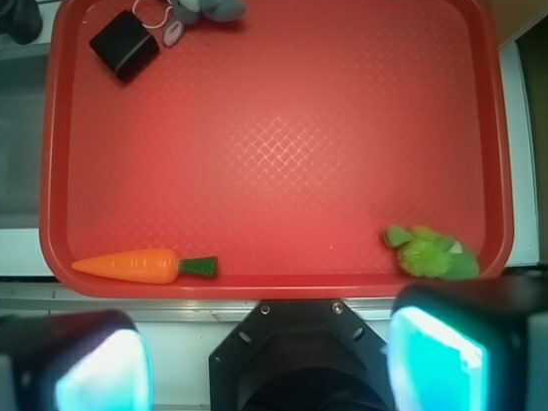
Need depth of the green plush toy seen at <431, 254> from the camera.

Around 0.252 m.

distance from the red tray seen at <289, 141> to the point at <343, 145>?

Roughly 0.048 m in a straight line.

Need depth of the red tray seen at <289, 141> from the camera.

0.293 m, roughly.

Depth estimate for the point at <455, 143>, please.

About 0.298 m.

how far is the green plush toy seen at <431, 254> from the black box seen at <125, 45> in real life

0.305 m

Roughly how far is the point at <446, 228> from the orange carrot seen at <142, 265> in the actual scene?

That's roughly 0.263 m.

